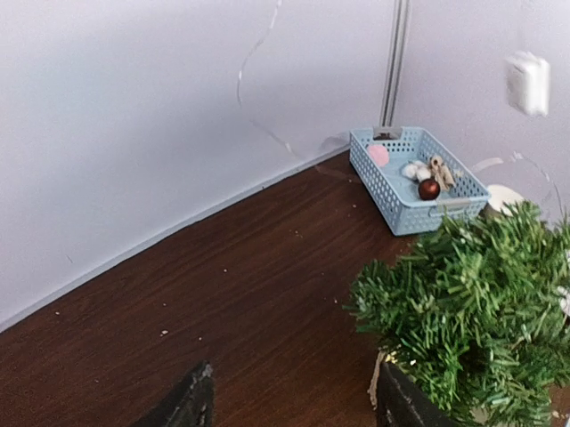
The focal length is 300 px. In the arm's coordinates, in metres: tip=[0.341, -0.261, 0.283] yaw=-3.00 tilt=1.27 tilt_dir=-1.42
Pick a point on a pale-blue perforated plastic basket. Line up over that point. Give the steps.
Pale-blue perforated plastic basket: pixel (408, 215)
Spot straight below the gripper: below the image
Gap right in the image ≈ 0.185 m
Gap up in the image ≈ 0.337 m
Image right, in the arm's axes = (cos(yaw), sin(yaw)) = (cos(-3.00), sin(-3.00)) = (-0.990, -0.141)
Image up, in the arm's axes = (-sin(yaw), cos(yaw)) = (0.141, -0.990)
Move = gap right × image right + gap up × image up = 0.185 × (-0.990, -0.141) + 0.337 × (0.141, -0.990) = (-0.136, -0.360) m
Target = tip + move = (0.341, -0.261) + (-0.136, -0.360) = (0.205, -0.621) m
Distance to move = √((-0.136)² + (-0.360)²) = 0.385 m
Lined up before moving (within 0.02 m)? 0.385 ≥ 0.02, so no
